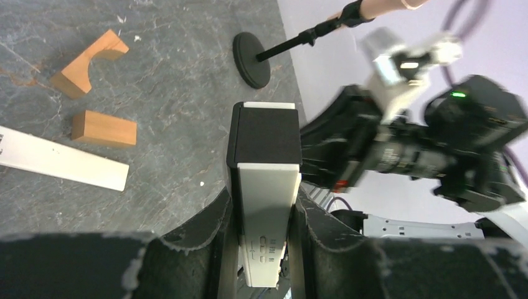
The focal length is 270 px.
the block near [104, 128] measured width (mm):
29
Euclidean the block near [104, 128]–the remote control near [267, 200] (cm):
22.1
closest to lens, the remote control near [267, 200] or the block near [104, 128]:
remote control
